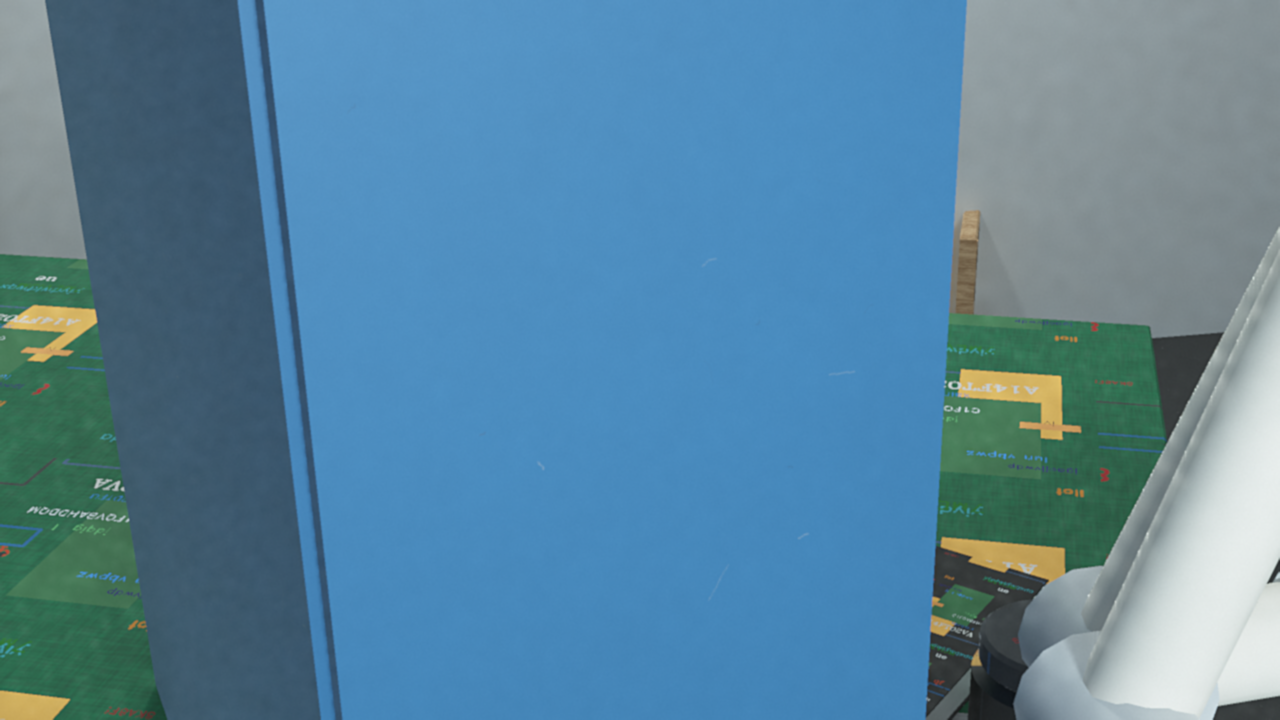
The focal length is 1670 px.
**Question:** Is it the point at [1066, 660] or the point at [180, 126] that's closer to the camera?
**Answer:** point at [180, 126]

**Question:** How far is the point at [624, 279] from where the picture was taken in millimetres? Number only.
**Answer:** 391

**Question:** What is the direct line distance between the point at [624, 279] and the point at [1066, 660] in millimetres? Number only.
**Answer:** 307

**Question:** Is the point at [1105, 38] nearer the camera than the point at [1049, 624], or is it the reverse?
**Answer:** point at [1049, 624]

